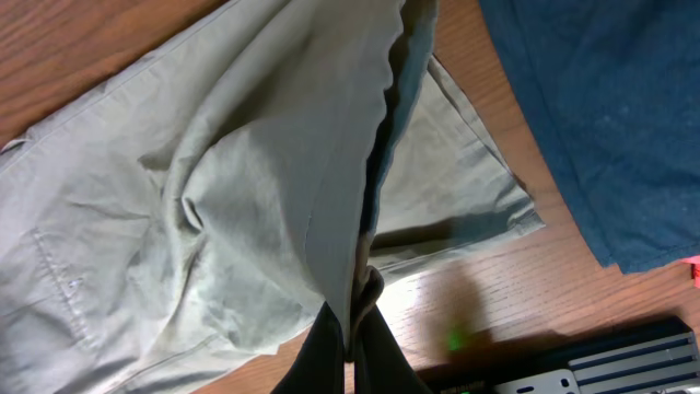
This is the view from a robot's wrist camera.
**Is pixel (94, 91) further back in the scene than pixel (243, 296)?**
no

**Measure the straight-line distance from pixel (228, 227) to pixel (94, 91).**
~6.5 in

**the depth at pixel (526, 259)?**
~12.4 in

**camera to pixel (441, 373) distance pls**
~14.6 in

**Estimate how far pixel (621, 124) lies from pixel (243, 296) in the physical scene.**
~14.3 in

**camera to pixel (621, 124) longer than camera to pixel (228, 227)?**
no

